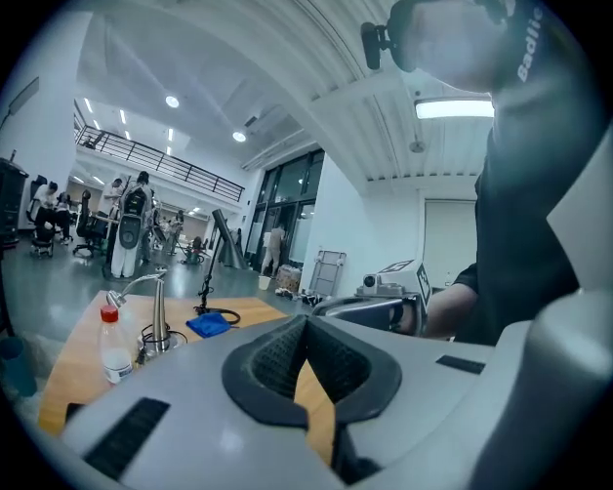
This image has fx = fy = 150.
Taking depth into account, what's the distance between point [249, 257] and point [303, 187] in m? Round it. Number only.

2.8

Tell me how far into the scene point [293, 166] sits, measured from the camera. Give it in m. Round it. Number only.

4.6

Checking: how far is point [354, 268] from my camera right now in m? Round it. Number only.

2.7

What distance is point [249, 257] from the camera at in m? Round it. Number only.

4.8

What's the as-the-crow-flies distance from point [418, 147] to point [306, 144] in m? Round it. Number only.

3.3

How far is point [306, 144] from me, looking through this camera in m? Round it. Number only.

3.7

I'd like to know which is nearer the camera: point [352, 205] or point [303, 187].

point [352, 205]

